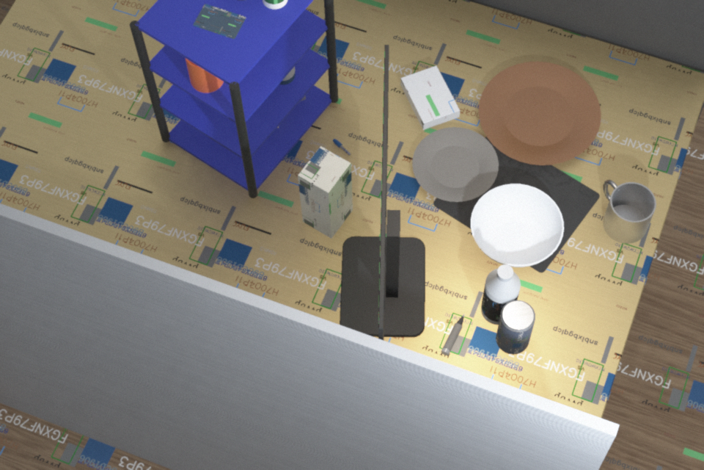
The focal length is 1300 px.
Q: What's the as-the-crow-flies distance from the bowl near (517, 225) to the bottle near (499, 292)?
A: The real-world distance between the bowl near (517, 225) and the bottle near (499, 292) is approximately 0.25 meters.
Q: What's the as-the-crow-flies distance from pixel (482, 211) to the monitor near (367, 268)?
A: The real-world distance between pixel (482, 211) and the monitor near (367, 268) is approximately 0.27 meters.
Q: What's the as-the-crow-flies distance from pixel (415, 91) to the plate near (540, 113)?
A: The real-world distance between pixel (415, 91) and the plate near (540, 113) is approximately 0.27 meters.
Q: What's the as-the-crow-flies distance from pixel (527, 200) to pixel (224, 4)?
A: The real-world distance between pixel (527, 200) and pixel (224, 4) is approximately 0.74 meters.
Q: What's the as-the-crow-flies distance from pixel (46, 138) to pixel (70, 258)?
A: The real-world distance between pixel (46, 138) and pixel (70, 258) is approximately 0.59 meters.
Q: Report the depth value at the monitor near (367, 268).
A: Judging by eye, the monitor near (367, 268) is 2.64 meters from the camera.
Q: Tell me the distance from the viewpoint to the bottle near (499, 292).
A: From where the picture was taken, the bottle near (499, 292) is about 2.48 meters away.
